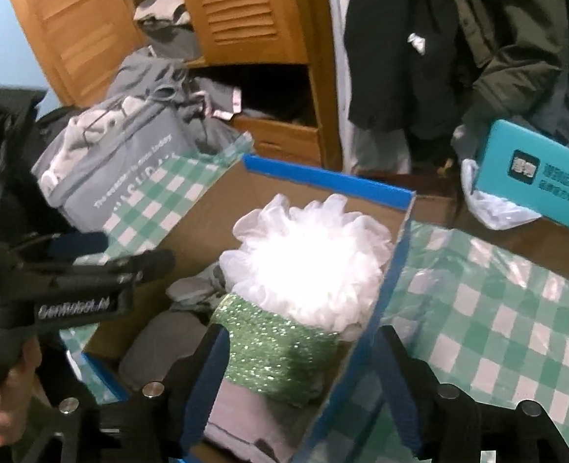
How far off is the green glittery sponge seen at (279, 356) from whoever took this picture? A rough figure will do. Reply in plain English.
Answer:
The distance from the camera to the green glittery sponge seen at (279, 356) is 22 cm.
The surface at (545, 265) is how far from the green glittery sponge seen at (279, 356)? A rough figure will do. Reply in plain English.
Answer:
As the crow flies, the green glittery sponge seen at (279, 356) to the surface at (545, 265) is 61 cm.
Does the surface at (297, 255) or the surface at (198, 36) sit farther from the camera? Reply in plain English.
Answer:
Given the surface at (297, 255) and the surface at (198, 36), the farther one from the lens is the surface at (198, 36).
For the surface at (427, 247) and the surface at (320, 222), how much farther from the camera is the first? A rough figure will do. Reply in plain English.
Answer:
The depth of the surface at (427, 247) exceeds that of the surface at (320, 222) by 8 cm.
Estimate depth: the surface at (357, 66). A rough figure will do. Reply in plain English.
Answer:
The camera sees the surface at (357, 66) at a depth of 52 cm.
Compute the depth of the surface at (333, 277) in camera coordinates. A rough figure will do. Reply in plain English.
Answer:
Measured from the camera, the surface at (333, 277) is 24 cm away.
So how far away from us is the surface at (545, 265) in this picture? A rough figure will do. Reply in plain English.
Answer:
Along the camera's viewing axis, the surface at (545, 265) is 46 cm out.
